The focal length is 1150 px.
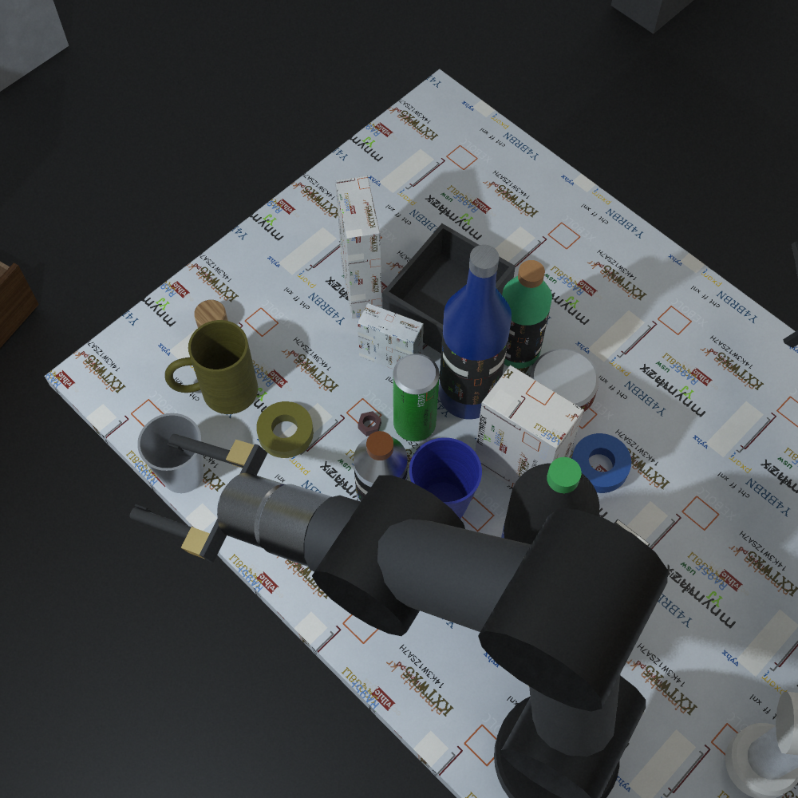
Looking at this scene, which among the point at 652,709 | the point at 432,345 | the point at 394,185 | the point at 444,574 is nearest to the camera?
the point at 444,574

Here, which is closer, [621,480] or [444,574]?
[444,574]

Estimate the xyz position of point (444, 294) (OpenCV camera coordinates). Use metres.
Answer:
(0.060, -0.138, 1.518)

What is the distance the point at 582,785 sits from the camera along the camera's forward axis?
104.3 cm

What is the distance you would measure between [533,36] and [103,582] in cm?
159.5

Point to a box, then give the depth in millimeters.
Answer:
[523, 426], 1250 millimeters

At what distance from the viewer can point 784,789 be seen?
3.940ft

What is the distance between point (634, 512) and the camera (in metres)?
1.379

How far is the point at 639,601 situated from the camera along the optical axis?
81.6 cm

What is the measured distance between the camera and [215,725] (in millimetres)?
1989

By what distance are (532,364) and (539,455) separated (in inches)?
8.75

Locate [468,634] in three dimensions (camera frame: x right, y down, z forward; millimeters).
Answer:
(79, 267, 1311)

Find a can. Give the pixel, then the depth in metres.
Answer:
(567, 376), 1.425 metres

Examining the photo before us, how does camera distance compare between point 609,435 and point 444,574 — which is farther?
point 609,435

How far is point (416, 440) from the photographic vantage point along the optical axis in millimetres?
1416

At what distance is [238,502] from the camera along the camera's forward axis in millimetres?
1112

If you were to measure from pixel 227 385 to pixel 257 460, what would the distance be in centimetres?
22.9

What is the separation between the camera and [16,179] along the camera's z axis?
8.298 ft

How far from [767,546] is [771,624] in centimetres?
9.5
